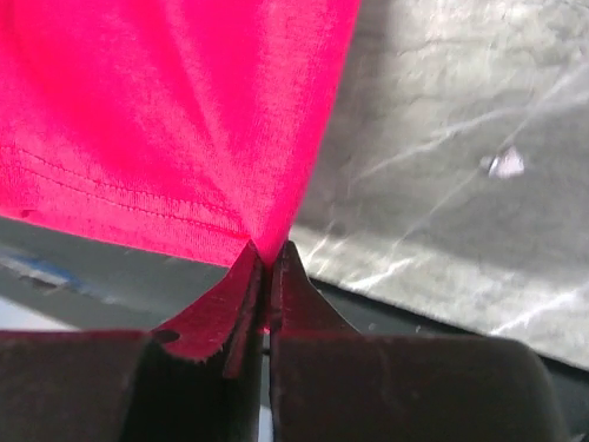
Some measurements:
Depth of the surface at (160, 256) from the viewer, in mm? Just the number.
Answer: 213
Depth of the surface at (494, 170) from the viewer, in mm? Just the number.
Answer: 128
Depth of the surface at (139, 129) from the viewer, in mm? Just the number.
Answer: 146
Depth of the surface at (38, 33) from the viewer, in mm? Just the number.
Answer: 137
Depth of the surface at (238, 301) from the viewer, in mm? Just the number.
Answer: 95
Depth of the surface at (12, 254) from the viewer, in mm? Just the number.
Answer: 267
